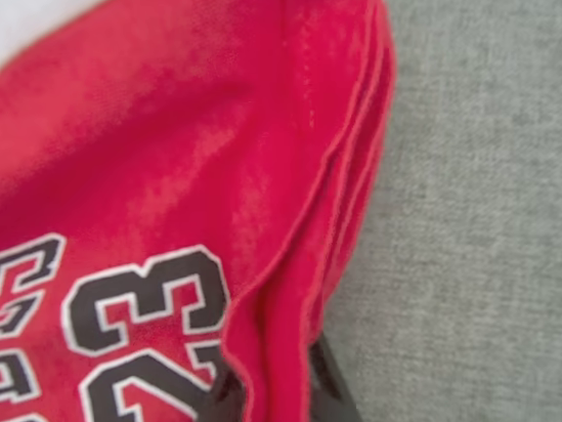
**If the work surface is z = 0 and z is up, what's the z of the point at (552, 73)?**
It's 0.0 centimetres up.

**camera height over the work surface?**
The camera is at 9.4 centimetres.

